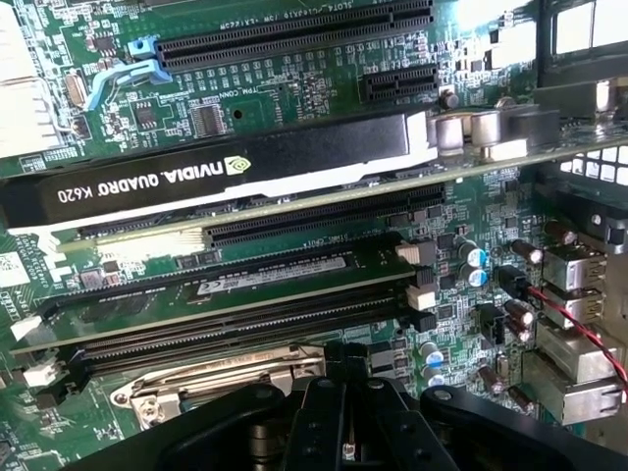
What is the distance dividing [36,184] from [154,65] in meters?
0.06

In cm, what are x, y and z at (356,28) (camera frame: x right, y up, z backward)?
(1.4, 6.7, -12.2)

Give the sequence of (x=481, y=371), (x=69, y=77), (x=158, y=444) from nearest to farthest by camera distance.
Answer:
(x=158, y=444) → (x=69, y=77) → (x=481, y=371)

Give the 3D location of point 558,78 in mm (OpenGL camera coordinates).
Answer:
(86, 57, -134)

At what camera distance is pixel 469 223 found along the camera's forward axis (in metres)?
0.16

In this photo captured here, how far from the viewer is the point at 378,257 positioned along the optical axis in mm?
140

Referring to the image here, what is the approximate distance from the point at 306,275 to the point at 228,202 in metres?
0.06

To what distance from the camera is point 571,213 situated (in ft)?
0.53

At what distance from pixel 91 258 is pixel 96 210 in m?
0.09

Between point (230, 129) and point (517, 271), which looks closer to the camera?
point (230, 129)

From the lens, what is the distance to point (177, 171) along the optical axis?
2.86 inches

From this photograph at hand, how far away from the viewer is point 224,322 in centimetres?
15.8

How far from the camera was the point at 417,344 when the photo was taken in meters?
0.18

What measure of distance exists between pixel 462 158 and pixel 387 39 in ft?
0.24

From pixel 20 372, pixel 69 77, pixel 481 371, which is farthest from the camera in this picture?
pixel 481 371

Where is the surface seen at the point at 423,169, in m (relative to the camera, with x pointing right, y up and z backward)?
(0.023, 0.015, -0.080)

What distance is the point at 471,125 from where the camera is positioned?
8.9 centimetres

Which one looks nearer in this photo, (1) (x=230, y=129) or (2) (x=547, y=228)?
(1) (x=230, y=129)

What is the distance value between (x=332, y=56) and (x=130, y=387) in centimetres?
15.9

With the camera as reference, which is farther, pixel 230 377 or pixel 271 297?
pixel 230 377

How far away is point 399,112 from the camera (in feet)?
0.25

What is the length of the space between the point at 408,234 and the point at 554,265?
63 mm

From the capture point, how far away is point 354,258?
14.2 centimetres
